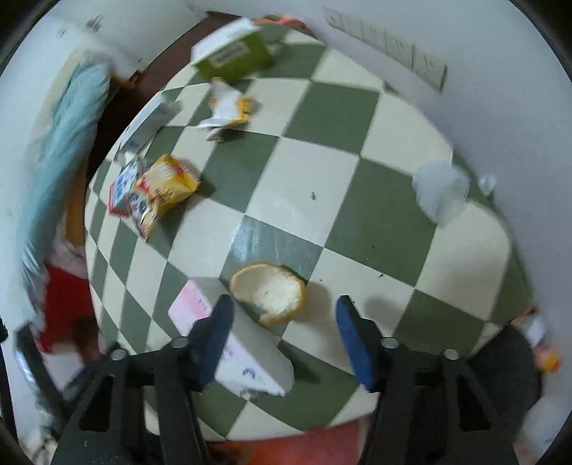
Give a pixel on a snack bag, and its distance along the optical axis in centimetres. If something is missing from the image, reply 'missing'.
(164, 190), 18.7 cm

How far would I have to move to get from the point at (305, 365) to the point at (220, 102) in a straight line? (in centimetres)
approximately 26.8 cm

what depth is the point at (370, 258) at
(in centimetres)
approximately 14.8 cm

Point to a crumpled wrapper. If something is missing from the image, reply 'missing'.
(228, 111)

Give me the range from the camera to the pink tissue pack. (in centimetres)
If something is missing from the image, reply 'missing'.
approximately 13.6 cm

